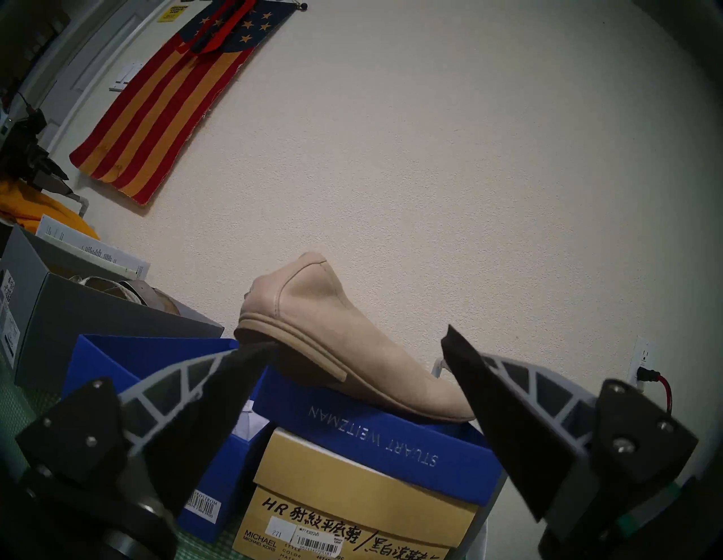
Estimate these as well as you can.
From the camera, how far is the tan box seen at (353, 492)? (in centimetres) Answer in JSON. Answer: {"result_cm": 14.3}
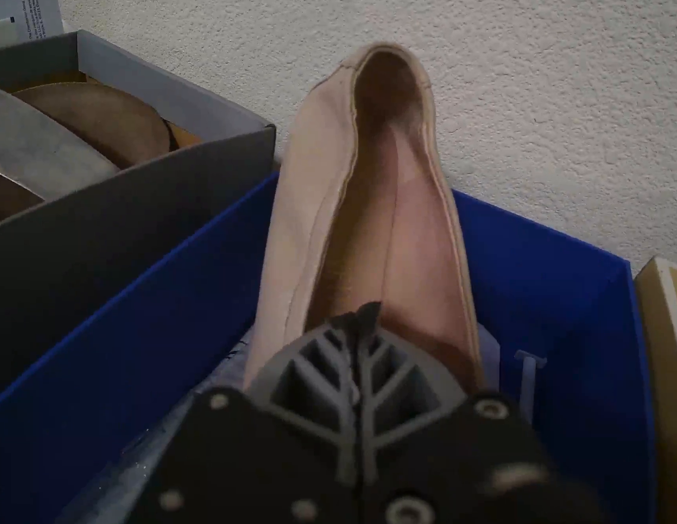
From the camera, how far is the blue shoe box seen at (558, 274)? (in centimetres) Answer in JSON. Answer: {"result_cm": 17.5}
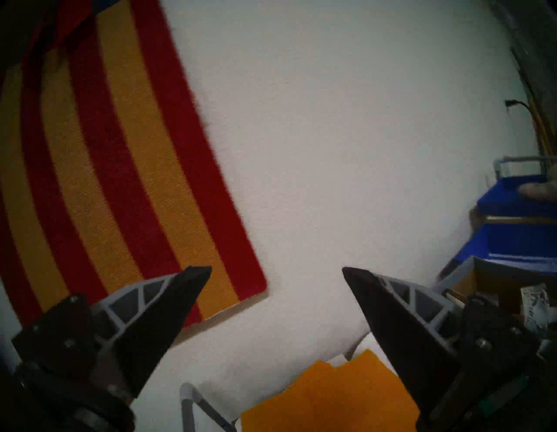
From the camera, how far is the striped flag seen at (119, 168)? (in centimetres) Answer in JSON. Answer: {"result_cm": 22.9}
